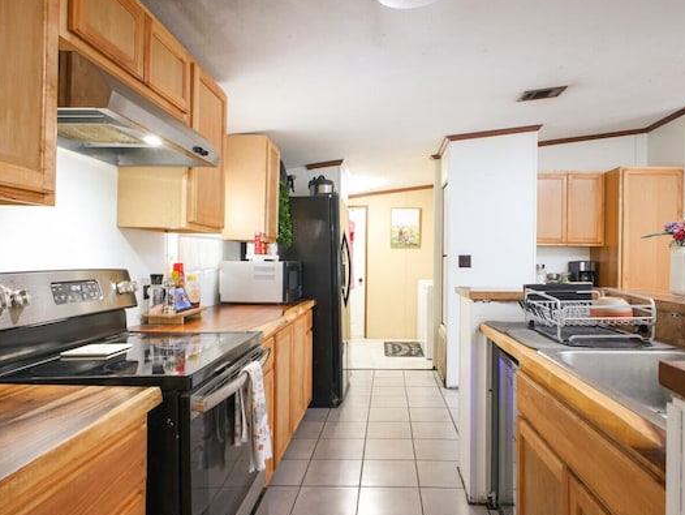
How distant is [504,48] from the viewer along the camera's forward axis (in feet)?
7.45

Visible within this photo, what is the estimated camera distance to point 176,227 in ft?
6.16

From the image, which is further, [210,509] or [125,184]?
[125,184]

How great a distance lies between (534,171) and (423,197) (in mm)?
2574

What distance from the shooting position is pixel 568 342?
1268 mm

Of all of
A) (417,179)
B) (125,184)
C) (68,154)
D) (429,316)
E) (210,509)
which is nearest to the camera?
(210,509)

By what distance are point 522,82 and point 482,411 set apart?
2205mm

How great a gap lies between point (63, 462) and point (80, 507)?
0.13 m

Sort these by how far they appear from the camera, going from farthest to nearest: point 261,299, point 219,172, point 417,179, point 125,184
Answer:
1. point 417,179
2. point 261,299
3. point 219,172
4. point 125,184

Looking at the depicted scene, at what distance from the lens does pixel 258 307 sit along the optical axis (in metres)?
2.71

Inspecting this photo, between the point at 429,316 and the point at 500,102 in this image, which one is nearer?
the point at 500,102

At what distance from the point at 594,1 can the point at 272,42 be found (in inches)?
61.1

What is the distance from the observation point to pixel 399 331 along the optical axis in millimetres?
6176

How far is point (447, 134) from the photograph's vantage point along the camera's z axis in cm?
377

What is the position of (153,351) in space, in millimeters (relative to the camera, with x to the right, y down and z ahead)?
(-601, 300, 1344)

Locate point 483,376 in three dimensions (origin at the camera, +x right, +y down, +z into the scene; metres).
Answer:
(0.64, 0.53, 1.79)

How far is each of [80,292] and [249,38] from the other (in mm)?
1377

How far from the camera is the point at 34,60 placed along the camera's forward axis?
1032 mm

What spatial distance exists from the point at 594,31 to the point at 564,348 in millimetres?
1916

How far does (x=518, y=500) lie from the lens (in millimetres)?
1288

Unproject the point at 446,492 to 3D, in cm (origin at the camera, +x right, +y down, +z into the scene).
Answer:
(52, 118, 201)

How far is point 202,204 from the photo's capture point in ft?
6.64

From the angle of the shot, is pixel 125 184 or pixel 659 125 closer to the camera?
pixel 125 184
